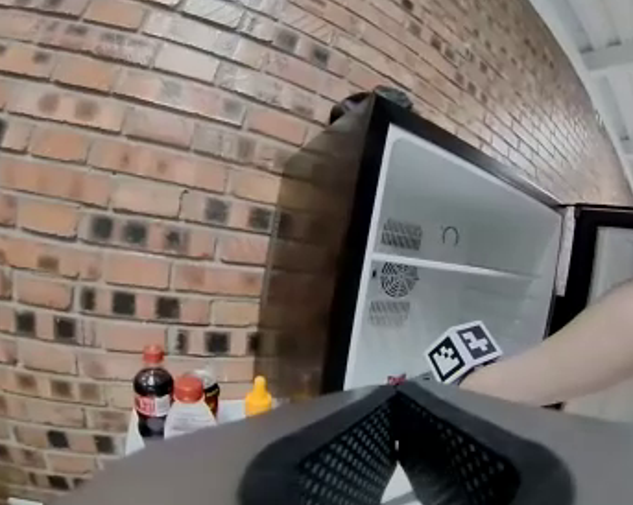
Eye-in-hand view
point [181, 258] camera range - 19.7 inches.
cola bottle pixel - [152, 391]
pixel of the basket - No basket in this image.
